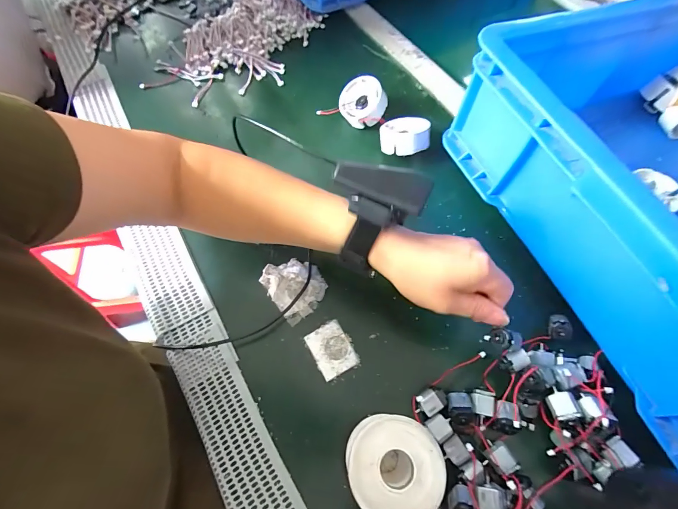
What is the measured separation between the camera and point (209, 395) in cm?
30.1

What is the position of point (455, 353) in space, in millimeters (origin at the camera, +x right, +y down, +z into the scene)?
(115, 98, 336)

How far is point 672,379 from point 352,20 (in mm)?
576

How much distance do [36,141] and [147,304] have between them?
0.18 metres

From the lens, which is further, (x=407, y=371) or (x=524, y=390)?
(x=407, y=371)

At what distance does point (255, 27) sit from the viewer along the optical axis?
0.49 meters

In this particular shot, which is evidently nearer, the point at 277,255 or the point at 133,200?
the point at 133,200

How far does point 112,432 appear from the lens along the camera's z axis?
207 millimetres

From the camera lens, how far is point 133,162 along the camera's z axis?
257 millimetres

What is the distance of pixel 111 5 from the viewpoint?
0.52m

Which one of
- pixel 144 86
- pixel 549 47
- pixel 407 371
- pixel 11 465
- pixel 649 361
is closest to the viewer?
pixel 11 465

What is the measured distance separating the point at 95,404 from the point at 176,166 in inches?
6.77

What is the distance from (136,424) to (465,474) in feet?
0.80

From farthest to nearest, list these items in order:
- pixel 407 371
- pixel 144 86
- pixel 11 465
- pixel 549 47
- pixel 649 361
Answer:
1. pixel 144 86
2. pixel 407 371
3. pixel 549 47
4. pixel 649 361
5. pixel 11 465

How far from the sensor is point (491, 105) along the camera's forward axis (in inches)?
12.06

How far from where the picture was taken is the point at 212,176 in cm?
27.4

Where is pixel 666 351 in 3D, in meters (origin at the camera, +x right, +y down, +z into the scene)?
(0.230, 0.068, 0.238)

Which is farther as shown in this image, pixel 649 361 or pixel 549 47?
pixel 549 47

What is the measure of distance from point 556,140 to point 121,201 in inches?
13.36

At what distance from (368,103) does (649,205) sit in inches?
11.90

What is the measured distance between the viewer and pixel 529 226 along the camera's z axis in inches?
12.77

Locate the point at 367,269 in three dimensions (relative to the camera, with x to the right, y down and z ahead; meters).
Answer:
(0.029, 0.015, 0.352)

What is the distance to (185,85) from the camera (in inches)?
18.67
